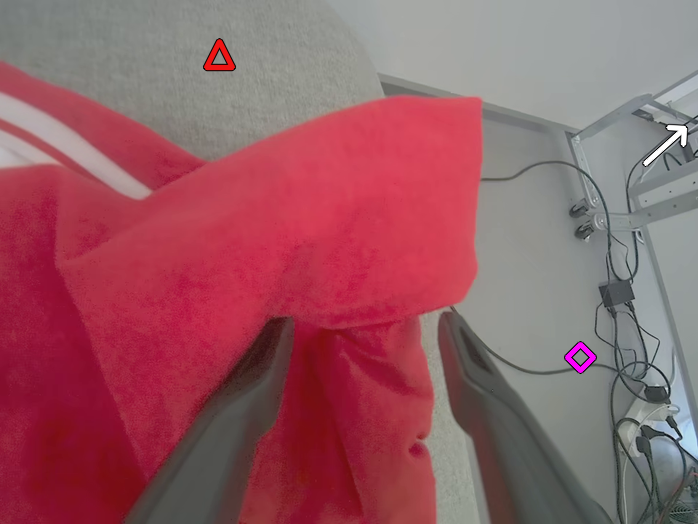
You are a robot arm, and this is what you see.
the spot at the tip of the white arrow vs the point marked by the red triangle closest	The point marked by the red triangle
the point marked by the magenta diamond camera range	716 mm
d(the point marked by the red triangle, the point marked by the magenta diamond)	811 mm
